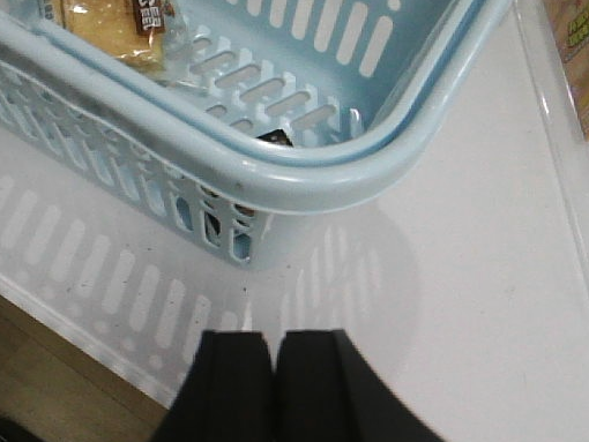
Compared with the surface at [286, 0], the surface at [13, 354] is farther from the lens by 712 mm.
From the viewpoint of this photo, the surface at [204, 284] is 361 mm away.
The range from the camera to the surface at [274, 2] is 403 mm.
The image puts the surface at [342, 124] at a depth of 420 mm.
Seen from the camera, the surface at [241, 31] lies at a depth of 434 mm.
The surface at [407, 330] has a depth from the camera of 370 mm.
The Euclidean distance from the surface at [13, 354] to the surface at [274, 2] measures 985 mm.
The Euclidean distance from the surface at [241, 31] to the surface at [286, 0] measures 52 mm.
